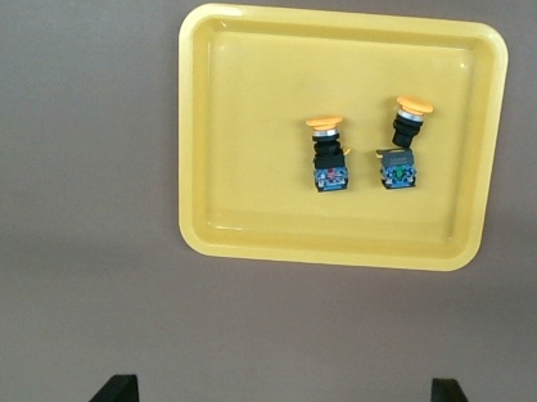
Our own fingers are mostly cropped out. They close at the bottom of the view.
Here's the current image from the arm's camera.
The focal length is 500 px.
Would the hand remain short of the yellow tray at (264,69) following a 20 cm forward move along its axis?
yes

Q: in the gripper's frame, how should the end effector translate to align with the yellow tray? Measure in cm.
left: 4.9 cm / up: 16.6 cm

